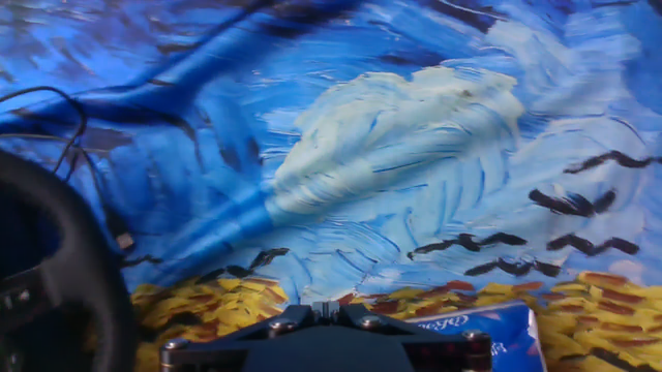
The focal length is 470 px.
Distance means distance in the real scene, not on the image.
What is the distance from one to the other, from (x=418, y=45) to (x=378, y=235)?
171 mm

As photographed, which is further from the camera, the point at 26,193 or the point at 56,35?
the point at 56,35

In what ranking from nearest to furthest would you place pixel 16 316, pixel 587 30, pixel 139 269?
pixel 16 316 < pixel 587 30 < pixel 139 269

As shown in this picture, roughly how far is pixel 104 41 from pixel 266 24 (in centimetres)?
16.3

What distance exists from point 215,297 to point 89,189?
162 millimetres

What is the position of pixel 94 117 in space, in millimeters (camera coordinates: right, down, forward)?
(-227, -62, 446)

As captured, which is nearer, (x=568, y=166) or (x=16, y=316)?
(x=16, y=316)

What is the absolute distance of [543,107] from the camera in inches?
15.60

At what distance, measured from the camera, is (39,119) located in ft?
1.460

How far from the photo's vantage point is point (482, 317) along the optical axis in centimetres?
37.8

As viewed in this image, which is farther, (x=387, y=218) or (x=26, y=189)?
(x=387, y=218)

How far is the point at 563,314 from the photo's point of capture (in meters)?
0.395

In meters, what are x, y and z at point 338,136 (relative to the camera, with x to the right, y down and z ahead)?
(0.004, -0.041, 0.420)

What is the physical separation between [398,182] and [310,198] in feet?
0.261

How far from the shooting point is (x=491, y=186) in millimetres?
403

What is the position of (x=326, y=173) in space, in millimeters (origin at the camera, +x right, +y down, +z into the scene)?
(-7, -8, 418)

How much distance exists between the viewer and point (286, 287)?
430 mm

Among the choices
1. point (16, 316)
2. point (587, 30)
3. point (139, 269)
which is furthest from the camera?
point (139, 269)

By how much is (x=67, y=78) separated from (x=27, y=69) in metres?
0.045

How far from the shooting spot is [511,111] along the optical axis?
1.310 feet

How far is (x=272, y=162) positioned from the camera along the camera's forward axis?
0.430 metres

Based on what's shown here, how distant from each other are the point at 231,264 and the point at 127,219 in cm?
11.1

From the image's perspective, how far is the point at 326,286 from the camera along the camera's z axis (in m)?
0.423
